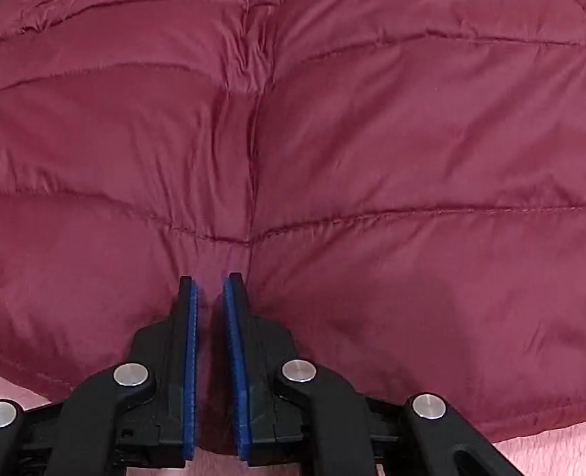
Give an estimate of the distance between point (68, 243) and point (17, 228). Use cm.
2.5 centimetres.
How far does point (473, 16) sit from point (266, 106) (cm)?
9.9 centimetres.
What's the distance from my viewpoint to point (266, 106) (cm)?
15.9 centimetres.
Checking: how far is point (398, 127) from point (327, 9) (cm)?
7.0 centimetres.
